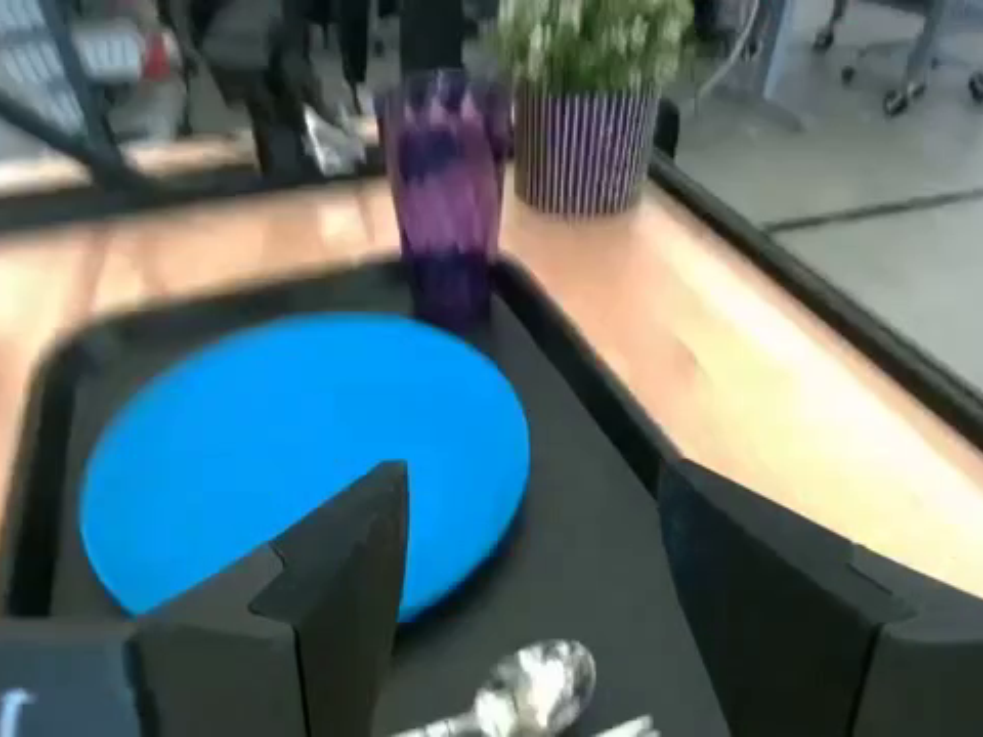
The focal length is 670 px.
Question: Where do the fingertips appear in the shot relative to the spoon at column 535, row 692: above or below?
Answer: above

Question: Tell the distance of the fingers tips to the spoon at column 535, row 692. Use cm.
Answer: 19.5 cm

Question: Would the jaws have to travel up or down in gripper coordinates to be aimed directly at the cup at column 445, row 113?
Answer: up

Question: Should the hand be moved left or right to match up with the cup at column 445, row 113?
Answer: left

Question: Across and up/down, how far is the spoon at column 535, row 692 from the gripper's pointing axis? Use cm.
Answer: 1.7 cm to the right; 15.8 cm down

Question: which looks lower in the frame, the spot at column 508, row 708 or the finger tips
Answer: the spot at column 508, row 708

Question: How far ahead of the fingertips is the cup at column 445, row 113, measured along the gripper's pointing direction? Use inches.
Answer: 13.9 in

